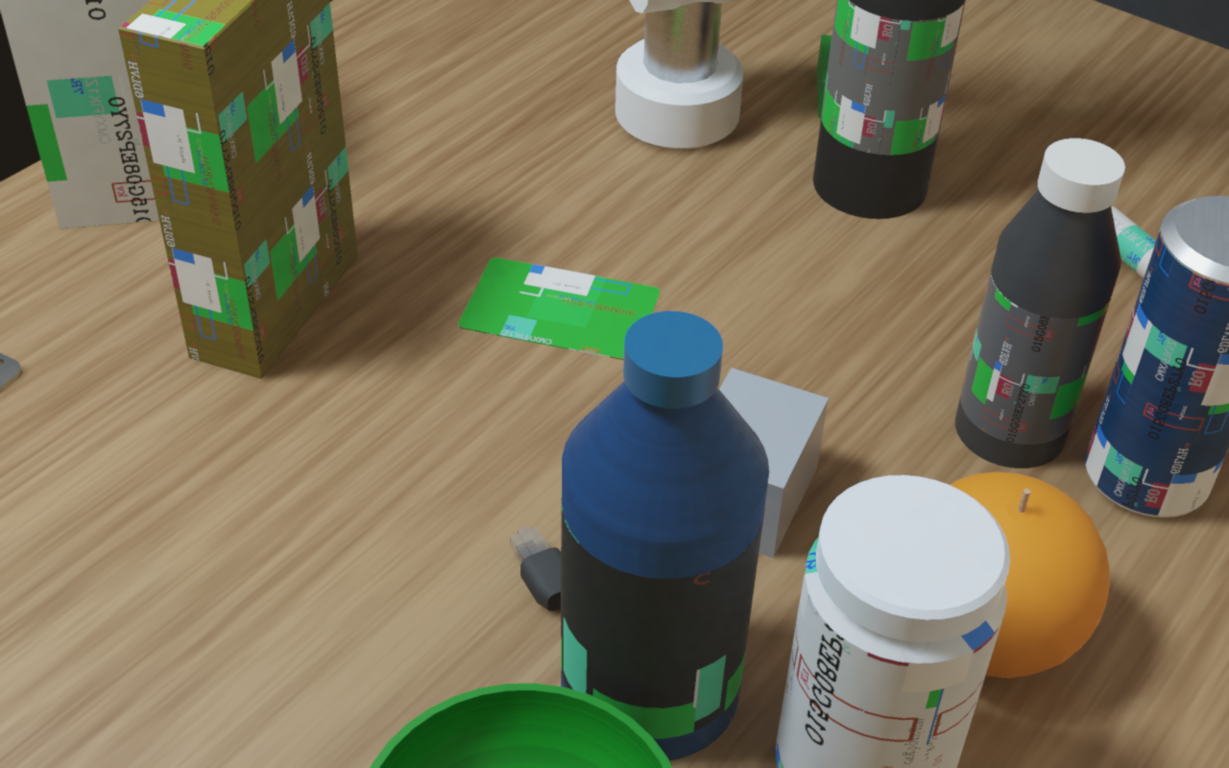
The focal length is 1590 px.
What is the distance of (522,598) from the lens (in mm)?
631

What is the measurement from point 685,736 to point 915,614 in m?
0.13

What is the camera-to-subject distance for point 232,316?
27.37 inches

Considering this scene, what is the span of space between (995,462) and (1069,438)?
0.130ft

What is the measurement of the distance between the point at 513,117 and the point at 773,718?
0.41 metres

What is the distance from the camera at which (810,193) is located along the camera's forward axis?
2.722ft

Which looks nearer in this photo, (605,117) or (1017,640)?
(1017,640)

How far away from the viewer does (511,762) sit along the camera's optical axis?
1.834ft

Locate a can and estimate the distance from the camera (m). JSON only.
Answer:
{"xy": [1170, 372], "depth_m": 0.616}

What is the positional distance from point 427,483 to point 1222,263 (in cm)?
32.6

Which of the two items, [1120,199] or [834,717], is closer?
[834,717]

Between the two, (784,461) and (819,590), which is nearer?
(819,590)

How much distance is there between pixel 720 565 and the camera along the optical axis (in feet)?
1.67

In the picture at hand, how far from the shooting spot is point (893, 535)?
0.49m

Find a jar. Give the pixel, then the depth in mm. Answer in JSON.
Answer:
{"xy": [893, 628], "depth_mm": 477}

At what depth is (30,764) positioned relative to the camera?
1.872ft

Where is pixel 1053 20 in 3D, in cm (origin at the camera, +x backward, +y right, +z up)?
(-96.2, 26.5, 21.9)

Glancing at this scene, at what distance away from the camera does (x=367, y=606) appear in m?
0.63

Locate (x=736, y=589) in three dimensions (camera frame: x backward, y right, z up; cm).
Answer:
(-52.7, 4.0, -6.8)
